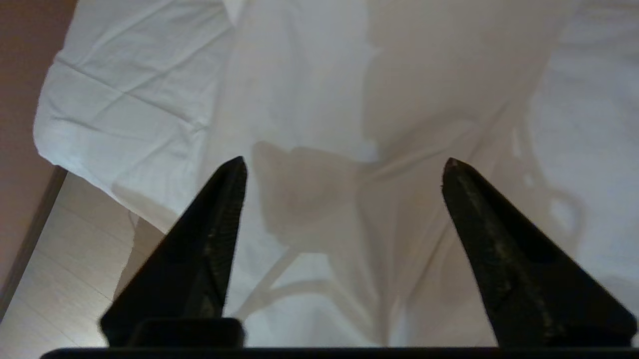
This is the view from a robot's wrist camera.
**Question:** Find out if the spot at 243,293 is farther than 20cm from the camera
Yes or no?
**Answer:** yes

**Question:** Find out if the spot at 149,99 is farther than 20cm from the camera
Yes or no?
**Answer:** yes

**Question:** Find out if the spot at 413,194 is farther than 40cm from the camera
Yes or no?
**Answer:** no

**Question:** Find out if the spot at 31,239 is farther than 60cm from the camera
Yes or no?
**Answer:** yes

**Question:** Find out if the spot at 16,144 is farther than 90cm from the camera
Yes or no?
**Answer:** yes

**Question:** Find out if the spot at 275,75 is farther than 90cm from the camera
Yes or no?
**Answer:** no

